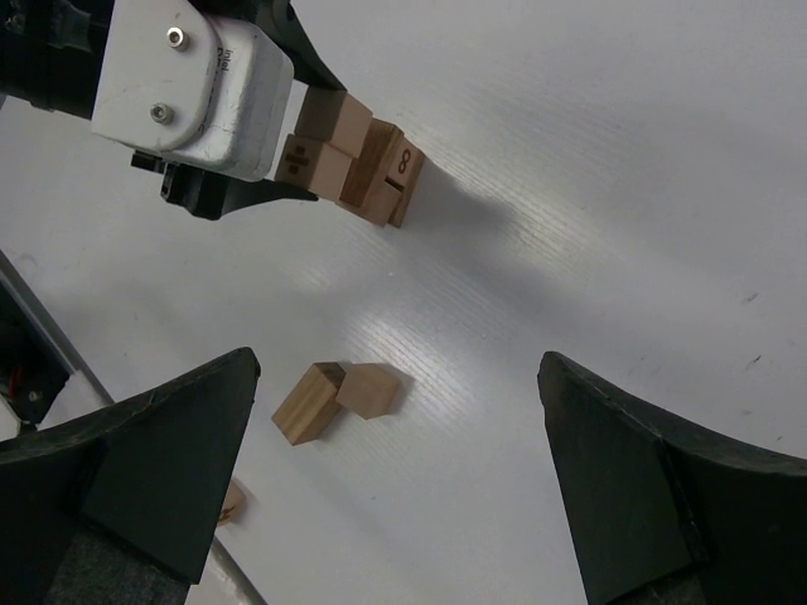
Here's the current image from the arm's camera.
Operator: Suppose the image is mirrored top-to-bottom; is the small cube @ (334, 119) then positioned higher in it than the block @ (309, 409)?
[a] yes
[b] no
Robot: [b] no
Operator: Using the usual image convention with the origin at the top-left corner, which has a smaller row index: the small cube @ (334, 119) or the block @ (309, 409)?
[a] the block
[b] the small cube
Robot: [b] the small cube
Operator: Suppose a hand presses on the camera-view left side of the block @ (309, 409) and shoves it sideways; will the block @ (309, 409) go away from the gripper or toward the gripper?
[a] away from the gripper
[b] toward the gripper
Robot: [b] toward the gripper
